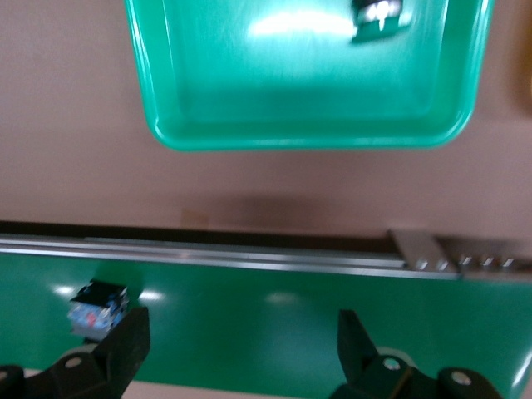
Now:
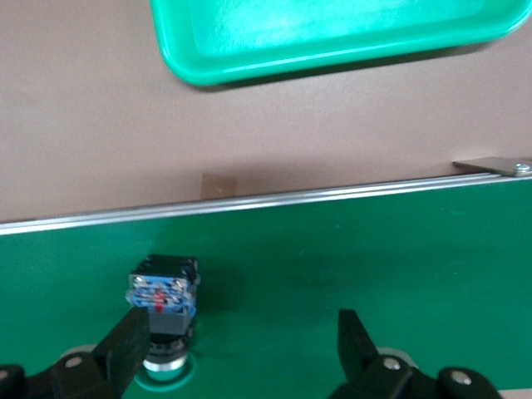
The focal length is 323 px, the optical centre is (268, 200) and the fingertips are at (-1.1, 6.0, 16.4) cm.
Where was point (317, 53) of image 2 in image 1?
[281, 138]
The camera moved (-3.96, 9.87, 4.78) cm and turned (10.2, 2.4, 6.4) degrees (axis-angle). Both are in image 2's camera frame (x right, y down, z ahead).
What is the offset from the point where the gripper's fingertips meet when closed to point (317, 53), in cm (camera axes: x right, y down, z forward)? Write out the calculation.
Same point in image 1: (281, 138)
Lens distortion: small
With the camera's turn undone = (281, 138) rotated by (-10.2, -2.4, -6.4) degrees = (264, 196)
Shift in y = 196 - 53 = 143 px
Pixels from centre = 196 - 200 = -4 px
Depth = (focal length * move down - pixels from centre * move ahead) / shift = (323 * 9.87 - (-4) * 4.78) / 143 = (3188.01 - (-19.12)) / 143 = 3207.13 / 143 = 22.4 cm
Right of the camera = (x - centre x) * depth / focal length = (317 - 268) * 22.4 / 323 = 3.4 cm
Down from the camera = (y - centre y) * depth / focal length = (53 - 200) * 22.4 / 323 = -10.2 cm
From the fingertips = (right, down, depth) - fingertips = (3.4, -10.2, 22.4) - (-1.1, 6.0, 16.4) = (4.5, -16.2, 6.0) cm
Between the fingers? no
